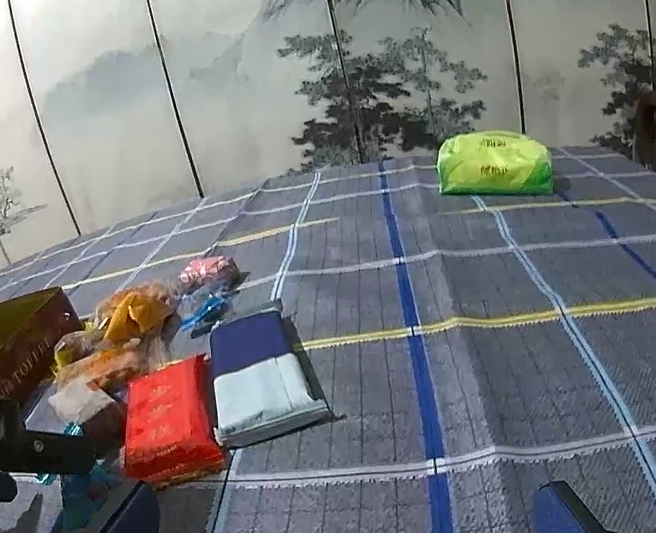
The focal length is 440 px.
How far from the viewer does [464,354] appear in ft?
0.814

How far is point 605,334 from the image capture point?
235 millimetres

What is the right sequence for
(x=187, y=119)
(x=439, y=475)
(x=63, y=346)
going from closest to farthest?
(x=439, y=475) → (x=63, y=346) → (x=187, y=119)

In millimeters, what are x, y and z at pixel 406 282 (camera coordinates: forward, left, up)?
(340, -61, -12)

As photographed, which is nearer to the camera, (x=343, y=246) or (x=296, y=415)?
(x=296, y=415)

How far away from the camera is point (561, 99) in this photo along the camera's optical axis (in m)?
1.142

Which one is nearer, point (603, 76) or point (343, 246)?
point (343, 246)

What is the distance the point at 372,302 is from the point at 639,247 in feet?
0.826

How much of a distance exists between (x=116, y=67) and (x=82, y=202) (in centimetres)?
47.7

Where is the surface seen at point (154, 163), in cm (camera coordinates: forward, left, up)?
(127.7, 53.2, 33.8)

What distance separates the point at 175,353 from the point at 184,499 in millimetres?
145

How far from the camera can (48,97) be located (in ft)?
3.861

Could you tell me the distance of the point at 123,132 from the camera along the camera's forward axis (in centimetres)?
123.4

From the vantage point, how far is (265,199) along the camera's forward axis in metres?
0.657

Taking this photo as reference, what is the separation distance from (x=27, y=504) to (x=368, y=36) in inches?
47.44

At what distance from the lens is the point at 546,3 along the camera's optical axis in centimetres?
101.4

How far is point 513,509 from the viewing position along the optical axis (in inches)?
5.91

